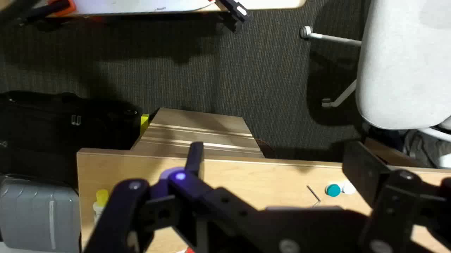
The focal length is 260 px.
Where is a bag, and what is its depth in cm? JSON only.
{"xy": [52, 124], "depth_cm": 103.8}
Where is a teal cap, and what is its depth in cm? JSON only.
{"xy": [334, 190], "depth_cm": 58.7}
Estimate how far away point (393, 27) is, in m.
0.79
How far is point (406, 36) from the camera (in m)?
0.79
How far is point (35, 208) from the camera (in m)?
1.13
